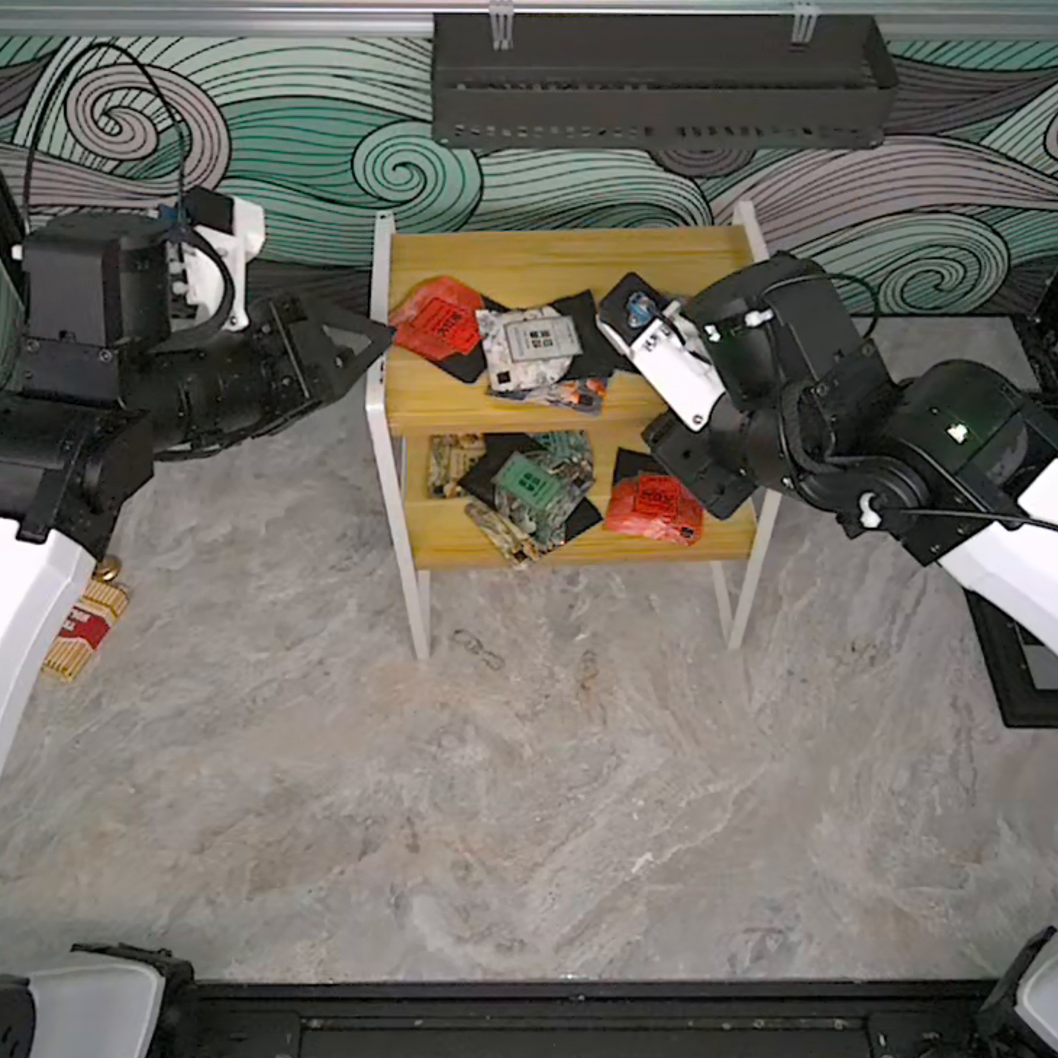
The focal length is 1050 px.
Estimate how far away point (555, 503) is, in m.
0.86
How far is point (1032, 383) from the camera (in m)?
1.19
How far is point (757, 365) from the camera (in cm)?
50.8
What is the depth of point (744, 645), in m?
0.95
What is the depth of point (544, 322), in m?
0.76
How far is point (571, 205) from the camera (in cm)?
116.7
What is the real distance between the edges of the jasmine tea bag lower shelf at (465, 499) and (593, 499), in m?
0.11
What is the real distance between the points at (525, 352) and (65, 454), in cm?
35.2
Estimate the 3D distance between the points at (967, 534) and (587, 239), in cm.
42.8
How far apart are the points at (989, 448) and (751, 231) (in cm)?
37.6
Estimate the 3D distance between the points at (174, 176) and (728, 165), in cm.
59.6
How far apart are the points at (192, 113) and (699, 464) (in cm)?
71.7
